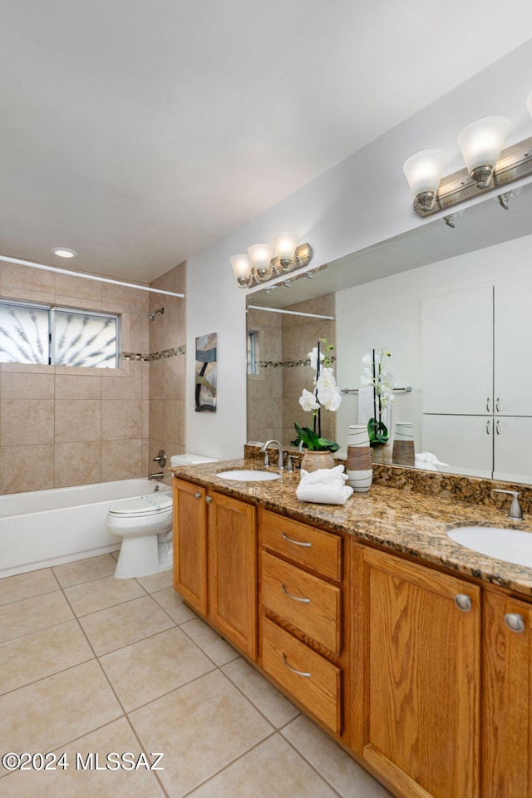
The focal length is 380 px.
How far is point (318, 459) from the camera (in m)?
1.81
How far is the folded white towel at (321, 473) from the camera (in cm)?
150.2
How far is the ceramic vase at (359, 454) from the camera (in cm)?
162.4
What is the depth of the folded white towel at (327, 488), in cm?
141.5
